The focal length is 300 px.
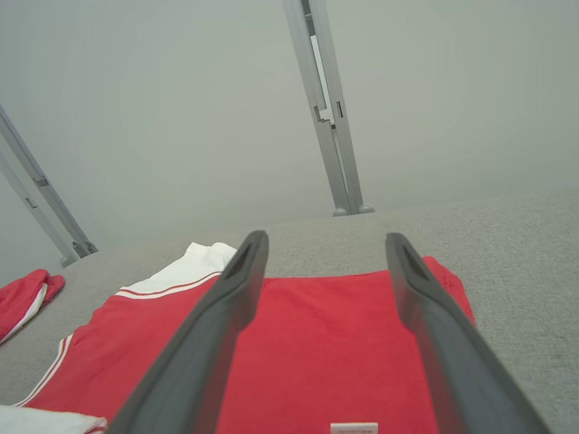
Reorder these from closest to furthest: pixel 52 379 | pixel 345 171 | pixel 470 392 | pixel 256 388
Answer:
pixel 470 392, pixel 256 388, pixel 52 379, pixel 345 171

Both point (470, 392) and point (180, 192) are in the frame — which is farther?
point (180, 192)

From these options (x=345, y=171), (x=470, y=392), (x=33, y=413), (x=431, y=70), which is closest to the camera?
(x=470, y=392)

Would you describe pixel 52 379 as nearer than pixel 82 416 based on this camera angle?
No

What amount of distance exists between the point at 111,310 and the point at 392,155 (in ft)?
1.986

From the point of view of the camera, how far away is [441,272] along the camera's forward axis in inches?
10.63

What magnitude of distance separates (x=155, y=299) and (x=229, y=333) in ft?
1.164

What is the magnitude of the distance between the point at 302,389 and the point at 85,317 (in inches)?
13.18

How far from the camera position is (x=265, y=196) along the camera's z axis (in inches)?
33.06

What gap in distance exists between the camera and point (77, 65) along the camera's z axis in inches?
32.25

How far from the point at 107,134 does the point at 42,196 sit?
1.242 ft

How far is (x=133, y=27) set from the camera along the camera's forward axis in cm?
72.6

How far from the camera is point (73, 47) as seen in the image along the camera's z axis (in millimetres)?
797

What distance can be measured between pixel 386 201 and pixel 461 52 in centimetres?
35.3

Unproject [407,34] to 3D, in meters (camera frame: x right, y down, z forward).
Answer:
(0.230, -0.358, 0.560)

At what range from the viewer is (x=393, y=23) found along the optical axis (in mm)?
559

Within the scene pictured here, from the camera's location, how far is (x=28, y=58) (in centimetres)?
85.5

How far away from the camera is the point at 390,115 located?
64.1cm

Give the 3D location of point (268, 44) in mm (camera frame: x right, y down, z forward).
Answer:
(-44, -375, 651)

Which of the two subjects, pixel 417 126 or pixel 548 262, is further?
pixel 417 126

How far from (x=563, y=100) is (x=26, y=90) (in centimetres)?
137.0

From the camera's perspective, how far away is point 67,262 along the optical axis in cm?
105.8

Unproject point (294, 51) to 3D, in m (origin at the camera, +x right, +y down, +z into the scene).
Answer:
(0.012, -0.357, 0.641)
